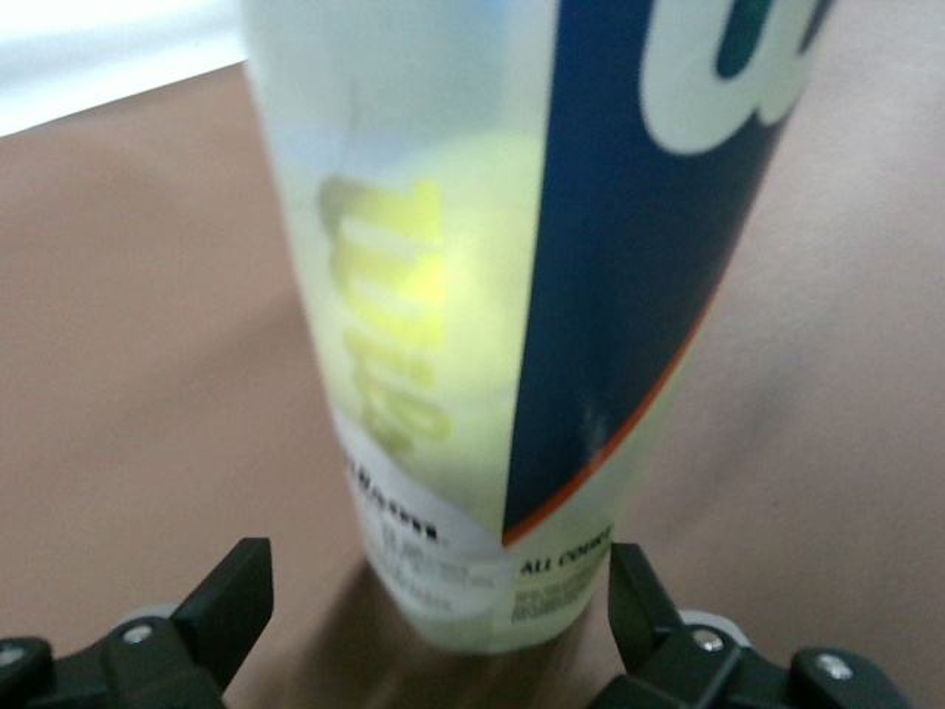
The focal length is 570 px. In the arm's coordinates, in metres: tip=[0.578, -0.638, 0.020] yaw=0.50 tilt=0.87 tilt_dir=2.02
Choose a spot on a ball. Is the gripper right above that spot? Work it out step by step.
Ball: at (458, 207)
Where the gripper would land: (441, 577)
Offset right in the image ≈ 0.003 m
Offset up in the image ≈ -0.005 m, after correcting for the viewing angle (in raw pixels, the point is above the landing spot)
Image right, in the arm's axes = (cos(yaw), sin(yaw)) = (cos(0.50), sin(0.50)) = (0.878, 0.479)
Image up, in the arm's axes = (-sin(yaw), cos(yaw)) = (-0.479, 0.878)
Move = offset right × image right + offset up × image up = 0.003 × (0.878, 0.479) + (-0.005) × (-0.479, 0.878) = (0.005, -0.003) m
New position = tip + move = (0.578, -0.638) + (0.005, -0.003) = (0.583, -0.641) m
Length of the move = √(0.005² + (-0.003)²) = 0.006 m
Lined up (within 0.02 m)? 0.006 < 0.02, so yes
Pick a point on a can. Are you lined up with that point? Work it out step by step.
Can: at (488, 325)
Where the gripper would land: (441, 577)
Offset right in the image ≈ 0.007 m
Offset up in the image ≈ -0.007 m, after correcting for the viewing angle (in raw pixels, the point is above the landing spot)
Image right, in the arm's axes = (cos(yaw), sin(yaw)) = (cos(0.50), sin(0.50)) = (0.878, 0.479)
Image up, in the arm's axes = (-sin(yaw), cos(yaw)) = (-0.479, 0.878)
Move = offset right × image right + offset up × image up = 0.007 × (0.878, 0.479) + (-0.007) × (-0.479, 0.878) = (0.009, -0.003) m
New position = tip + move = (0.578, -0.638) + (0.009, -0.003) = (0.587, -0.641) m
Length of the move = √(0.009² + (-0.003)²) = 0.009 m
Lined up (within 0.02 m)? 0.009 < 0.02, so yes
